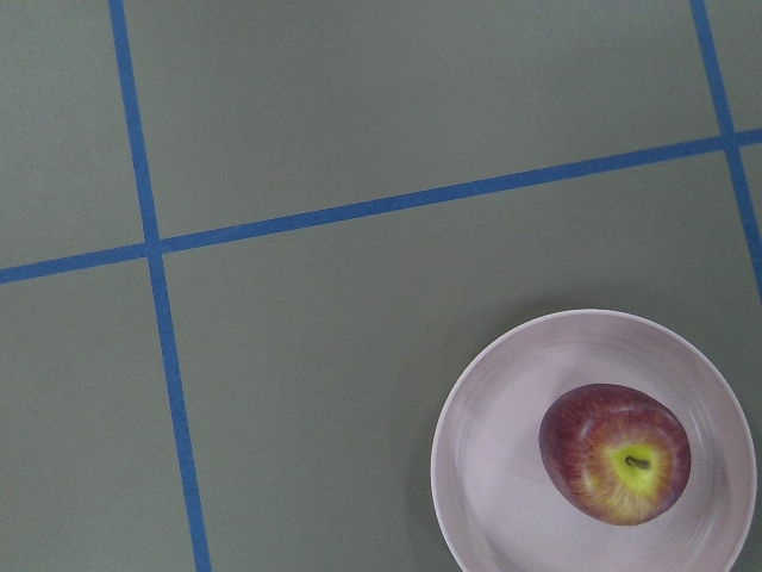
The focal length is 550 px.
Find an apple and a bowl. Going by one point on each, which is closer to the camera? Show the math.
Apple: at (614, 449), depth ≈ 29.4 cm
Bowl: at (506, 521), depth ≈ 35.9 cm
Compare the depths: 29.4 < 35.9
Closer: apple
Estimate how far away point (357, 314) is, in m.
0.376
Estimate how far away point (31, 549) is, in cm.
36.9
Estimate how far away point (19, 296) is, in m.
0.381
